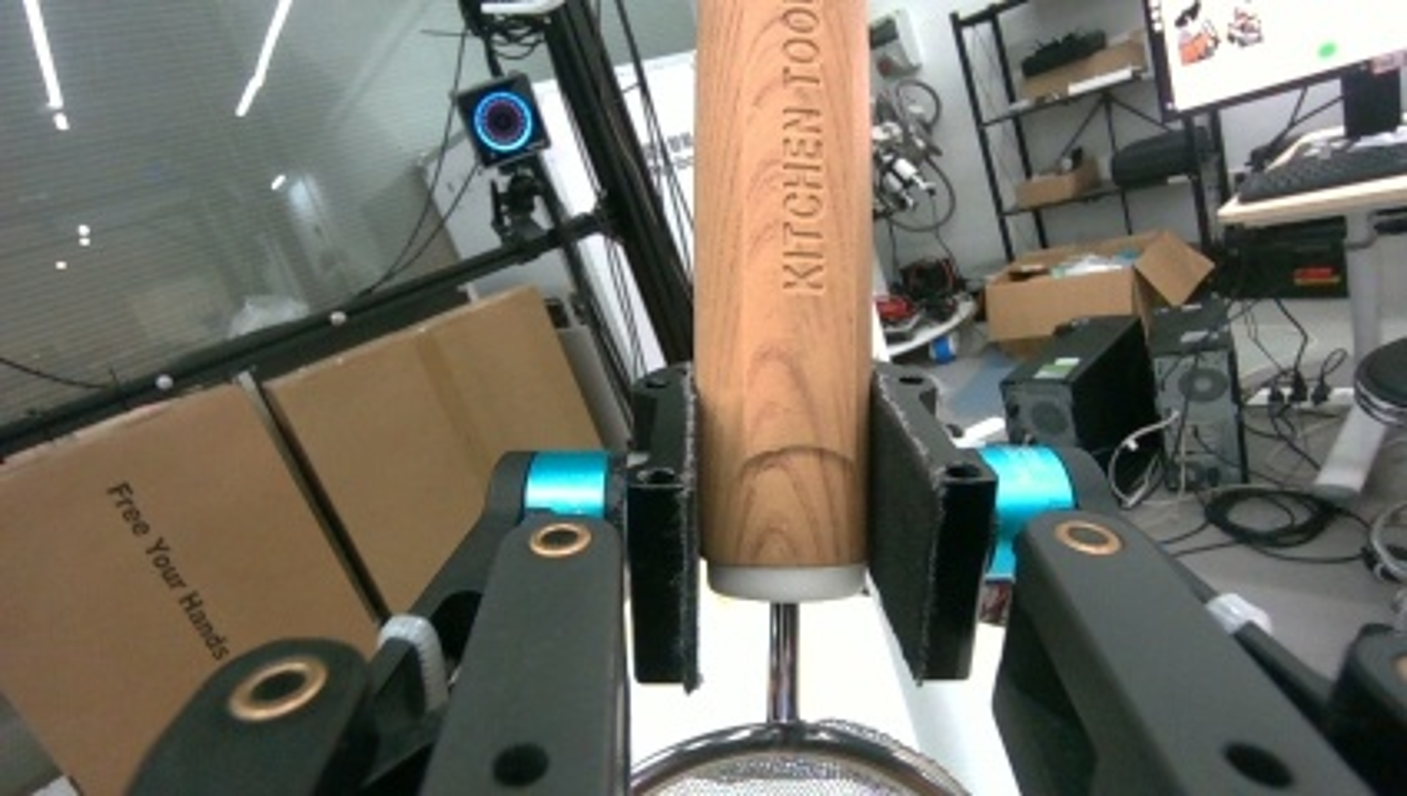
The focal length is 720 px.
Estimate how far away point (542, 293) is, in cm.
242.5
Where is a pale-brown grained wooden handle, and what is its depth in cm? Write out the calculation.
Position in the image: (784, 74)
Edges: (698, 300), (871, 300)
Span in pixels = 871 − 698 = 173 px
True span ≈ 2.4 cm
Distance = focal length × true span ÷ span in pixels = 720 × 2.4 ÷ 173 = 10.0 cm
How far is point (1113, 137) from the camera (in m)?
2.83
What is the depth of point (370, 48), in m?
2.89
